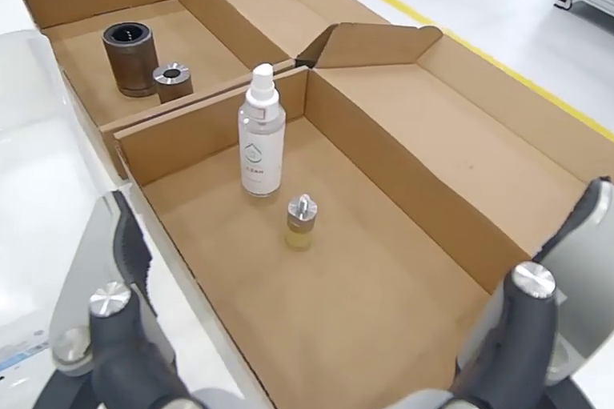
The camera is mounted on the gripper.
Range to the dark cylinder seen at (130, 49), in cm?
~40.1 cm
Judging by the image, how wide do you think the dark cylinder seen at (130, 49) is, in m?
~0.050 m
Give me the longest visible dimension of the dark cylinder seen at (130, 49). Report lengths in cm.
~8.2 cm
